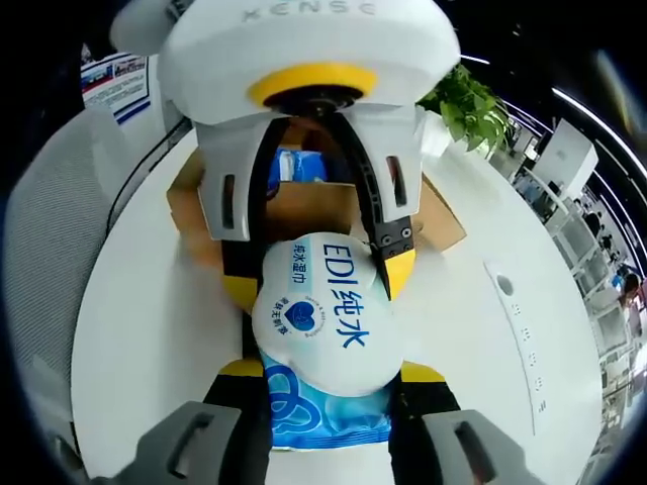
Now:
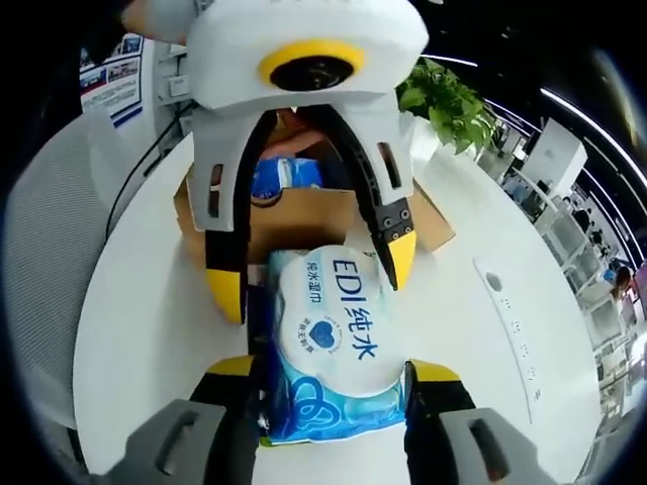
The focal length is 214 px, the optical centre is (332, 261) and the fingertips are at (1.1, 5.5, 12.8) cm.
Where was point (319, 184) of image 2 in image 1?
[323, 178]
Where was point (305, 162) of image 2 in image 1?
[310, 154]
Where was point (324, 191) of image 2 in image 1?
[326, 185]
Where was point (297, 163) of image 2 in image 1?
[301, 155]
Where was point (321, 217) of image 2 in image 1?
[322, 210]
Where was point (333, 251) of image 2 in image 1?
[326, 237]
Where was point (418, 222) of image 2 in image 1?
[426, 221]
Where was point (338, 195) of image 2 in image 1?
[341, 189]
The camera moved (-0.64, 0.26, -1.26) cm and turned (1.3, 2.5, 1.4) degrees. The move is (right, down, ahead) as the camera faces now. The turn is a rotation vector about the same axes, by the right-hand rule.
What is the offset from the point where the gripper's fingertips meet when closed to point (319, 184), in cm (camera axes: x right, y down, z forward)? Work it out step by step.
Match in image 1: (323, 178)
Lens distortion: small
Without the rotation = (323, 178) rotated by (-1.3, -2.5, -1.4) degrees = (312, 184)
Parallax in x = 312 - 319 = -7 px, too small to triangulate
Depth by eye ≈ 22.7 cm
Right of the camera ≈ -1.4 cm
Down from the camera ≈ -8.6 cm
From the fingertips = (right, down, depth) - fingertips = (-1.4, -8.6, 22.7) - (1.1, 5.5, 12.8) = (-2.5, -14.1, 9.9) cm
Between the fingers? no
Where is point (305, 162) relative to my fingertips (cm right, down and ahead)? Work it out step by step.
Match in image 1: (310, 154)
Lens distortion: small
Without the rotation = (310, 154) rotated by (-1.3, -2.5, -1.4) degrees = (298, 160)
Parallax in x = 298 - 305 = -7 px, too small to triangulate
Depth by eye ≈ 25.3 cm
Right of the camera ≈ -3.5 cm
Down from the camera ≈ -12.8 cm
From the fingertips = (right, down, depth) - fingertips = (-3.5, -12.8, 25.3) - (1.1, 5.5, 12.8) = (-4.6, -18.3, 12.5) cm
Between the fingers? no
